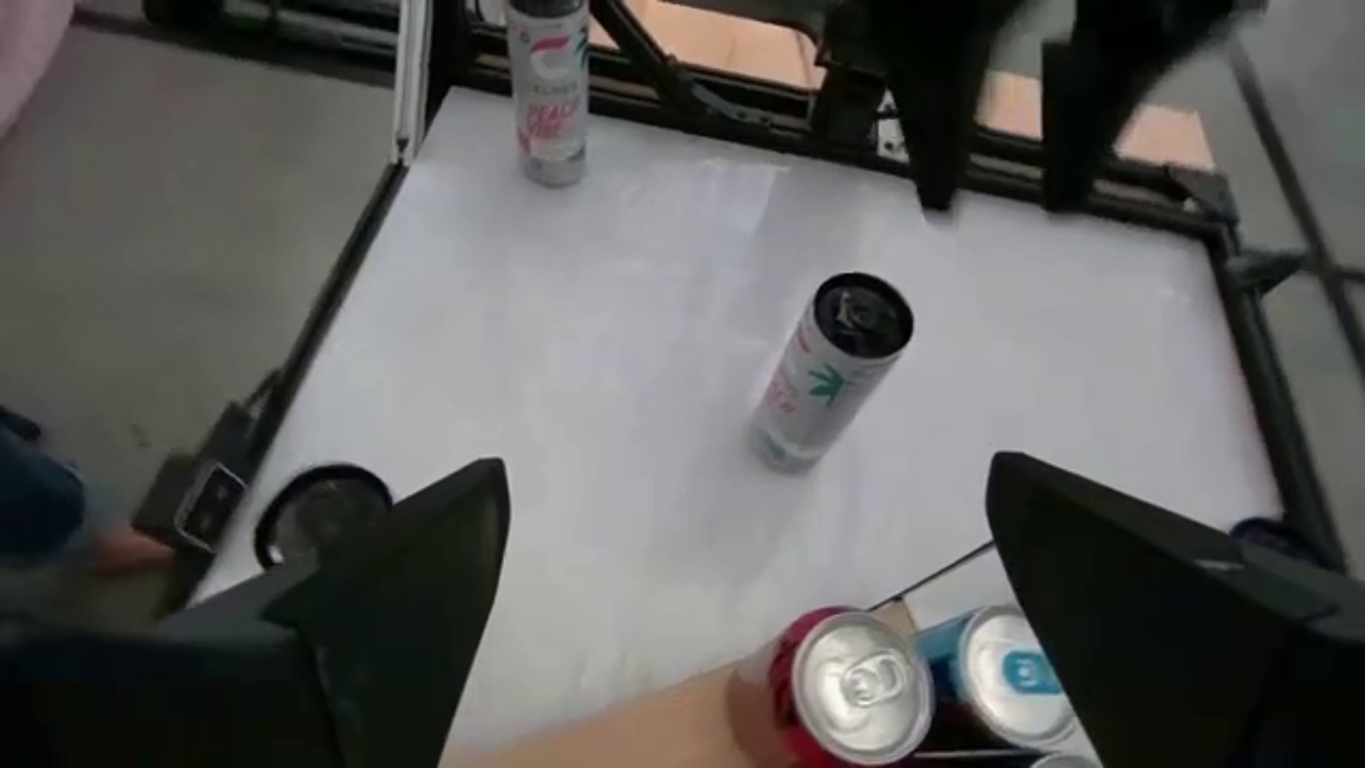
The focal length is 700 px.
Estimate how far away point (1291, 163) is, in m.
2.12
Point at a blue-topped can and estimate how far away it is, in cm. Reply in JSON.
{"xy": [1003, 696], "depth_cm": 25.8}
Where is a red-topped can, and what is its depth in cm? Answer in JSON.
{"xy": [832, 690], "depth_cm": 26.4}
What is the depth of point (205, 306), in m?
1.42
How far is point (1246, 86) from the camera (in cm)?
230.5
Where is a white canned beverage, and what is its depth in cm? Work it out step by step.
Pixel: (856, 329)
Edge pixels: (785, 348), (866, 395)
Apparent size = sqrt((866 - 785)^2 + (395 - 348)^2) = 94 px
Physical size: about 5.1 cm
Distance from the camera = focal length * physical size / apparent size = 700 * 5.1 / 94 = 38.0 cm
